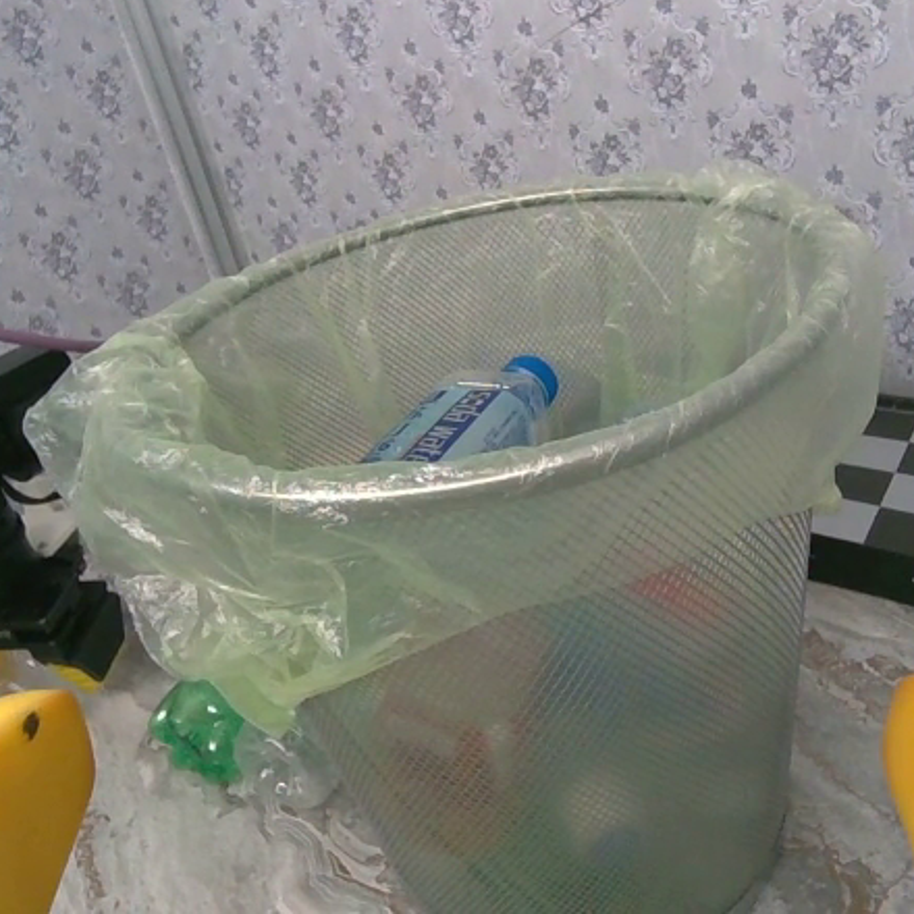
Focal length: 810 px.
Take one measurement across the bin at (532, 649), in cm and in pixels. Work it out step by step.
Real span ≈ 23.8 cm
Edges: (84, 540), (807, 540)
Span in pixels = 807 - 84 = 723 px
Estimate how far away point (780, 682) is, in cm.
30.2
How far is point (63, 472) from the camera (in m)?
0.280
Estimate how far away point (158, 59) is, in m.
0.846
